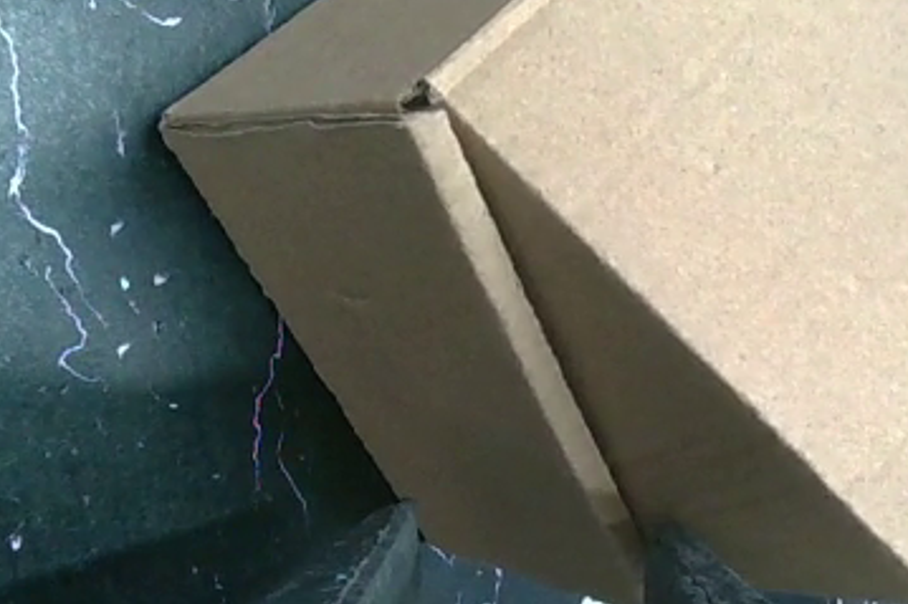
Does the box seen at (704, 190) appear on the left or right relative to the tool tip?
right
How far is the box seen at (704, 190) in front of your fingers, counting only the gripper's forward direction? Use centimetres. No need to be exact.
about 2 centimetres
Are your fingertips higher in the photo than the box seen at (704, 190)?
no
